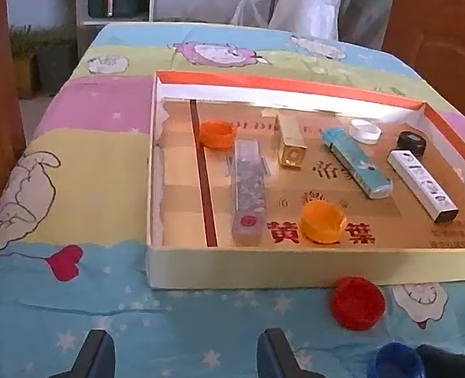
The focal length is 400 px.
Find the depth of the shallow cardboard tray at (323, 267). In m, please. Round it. It's about 0.21 m away.
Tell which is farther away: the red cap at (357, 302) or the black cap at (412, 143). It's the black cap.
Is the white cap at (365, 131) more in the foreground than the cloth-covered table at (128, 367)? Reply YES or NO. NO
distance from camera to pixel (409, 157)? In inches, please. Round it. It's 13 in away.
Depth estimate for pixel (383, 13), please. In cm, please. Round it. Around 151 cm.
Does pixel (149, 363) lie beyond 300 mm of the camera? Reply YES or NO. NO
